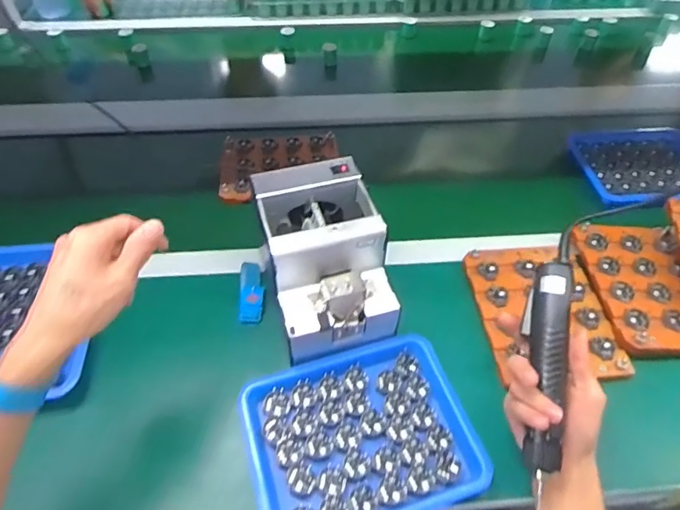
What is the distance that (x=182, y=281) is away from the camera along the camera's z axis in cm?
71.7

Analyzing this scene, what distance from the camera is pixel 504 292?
627 mm

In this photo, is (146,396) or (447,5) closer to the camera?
(146,396)

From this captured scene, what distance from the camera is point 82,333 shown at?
15.18 inches

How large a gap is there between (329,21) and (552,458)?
1.136 meters

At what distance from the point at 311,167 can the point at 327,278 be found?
13.7 cm

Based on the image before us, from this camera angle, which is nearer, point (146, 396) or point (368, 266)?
point (368, 266)

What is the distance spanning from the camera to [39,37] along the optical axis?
111.7 cm

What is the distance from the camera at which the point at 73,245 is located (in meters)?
0.394

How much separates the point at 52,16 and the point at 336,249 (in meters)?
1.185

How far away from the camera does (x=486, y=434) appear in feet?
2.368

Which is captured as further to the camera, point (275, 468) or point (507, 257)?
point (507, 257)

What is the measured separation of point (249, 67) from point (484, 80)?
2.509 ft

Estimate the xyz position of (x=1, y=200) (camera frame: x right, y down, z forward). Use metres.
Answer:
(-1.117, -0.181, 1.651)

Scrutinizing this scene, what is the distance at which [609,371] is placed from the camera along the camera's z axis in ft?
1.848

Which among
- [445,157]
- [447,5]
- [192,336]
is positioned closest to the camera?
[192,336]

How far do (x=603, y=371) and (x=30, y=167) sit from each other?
5.752 ft

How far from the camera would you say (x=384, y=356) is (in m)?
0.573

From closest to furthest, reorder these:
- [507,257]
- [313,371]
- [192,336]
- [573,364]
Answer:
[573,364] < [313,371] < [507,257] < [192,336]

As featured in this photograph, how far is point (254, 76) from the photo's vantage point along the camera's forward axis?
5.456 ft

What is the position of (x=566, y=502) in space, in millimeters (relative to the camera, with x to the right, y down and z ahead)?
(205, 223, 457)

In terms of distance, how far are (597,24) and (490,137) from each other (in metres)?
0.636

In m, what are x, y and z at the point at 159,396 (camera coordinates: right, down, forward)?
(-0.254, 0.199, 0.714)
